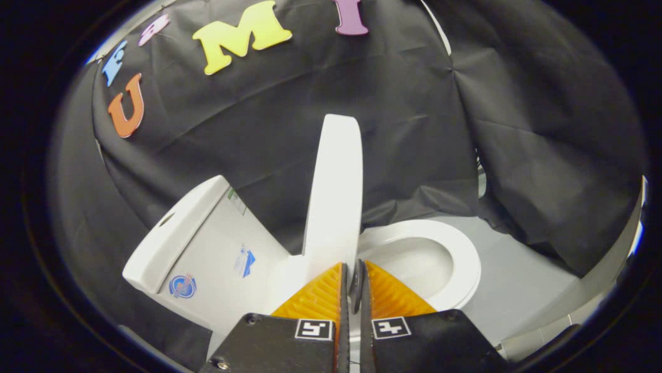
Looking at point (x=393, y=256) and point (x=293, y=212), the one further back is point (x=293, y=212).
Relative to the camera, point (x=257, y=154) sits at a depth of eighty-six centimetres.
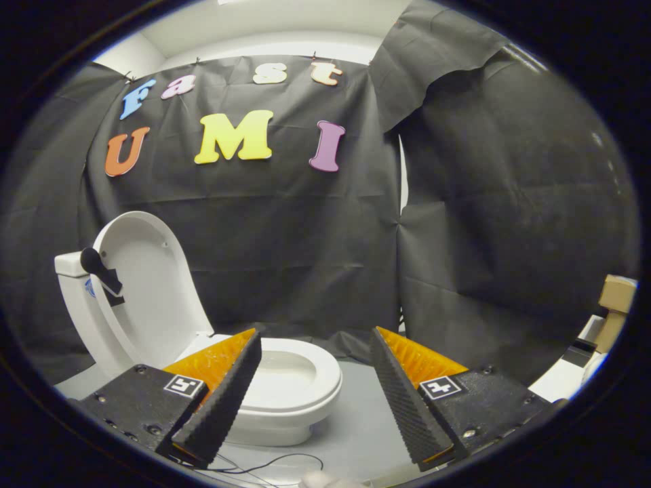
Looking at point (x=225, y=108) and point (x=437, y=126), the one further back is point (x=225, y=108).
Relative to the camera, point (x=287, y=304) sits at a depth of one hundred ten centimetres.
